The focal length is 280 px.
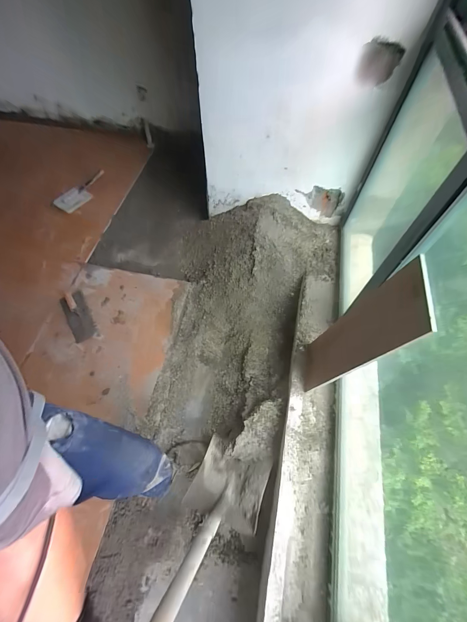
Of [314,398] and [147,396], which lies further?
[147,396]

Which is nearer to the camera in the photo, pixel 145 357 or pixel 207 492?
pixel 207 492

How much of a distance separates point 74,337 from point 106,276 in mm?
333

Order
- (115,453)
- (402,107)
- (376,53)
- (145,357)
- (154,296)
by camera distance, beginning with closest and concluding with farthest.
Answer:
1. (115,453)
2. (376,53)
3. (402,107)
4. (145,357)
5. (154,296)

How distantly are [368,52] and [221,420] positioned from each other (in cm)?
133.0

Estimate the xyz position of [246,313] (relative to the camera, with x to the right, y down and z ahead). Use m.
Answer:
(0.060, 0.011, 1.286)

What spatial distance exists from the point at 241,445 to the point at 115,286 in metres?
0.941

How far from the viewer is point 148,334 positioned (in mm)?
1275

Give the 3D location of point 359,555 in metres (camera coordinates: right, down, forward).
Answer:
(0.373, 0.724, 0.819)

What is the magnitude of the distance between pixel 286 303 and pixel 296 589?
97.2 centimetres

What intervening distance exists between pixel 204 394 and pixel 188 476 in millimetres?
316

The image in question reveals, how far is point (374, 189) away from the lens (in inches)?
46.75

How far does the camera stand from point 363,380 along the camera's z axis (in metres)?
1.081

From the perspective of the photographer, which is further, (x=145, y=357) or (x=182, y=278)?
(x=182, y=278)

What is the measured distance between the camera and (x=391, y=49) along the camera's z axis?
0.812m

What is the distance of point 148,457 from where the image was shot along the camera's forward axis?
26.82 inches

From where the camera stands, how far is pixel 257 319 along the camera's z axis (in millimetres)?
1273

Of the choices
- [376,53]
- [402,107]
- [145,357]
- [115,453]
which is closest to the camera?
[115,453]

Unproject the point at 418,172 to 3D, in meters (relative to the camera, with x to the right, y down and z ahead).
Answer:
(0.719, -0.538, 1.074)

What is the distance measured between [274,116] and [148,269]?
3.035 ft

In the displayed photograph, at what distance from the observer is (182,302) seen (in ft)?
4.446

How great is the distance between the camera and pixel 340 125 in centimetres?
115.9

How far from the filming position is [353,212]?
1.317 meters
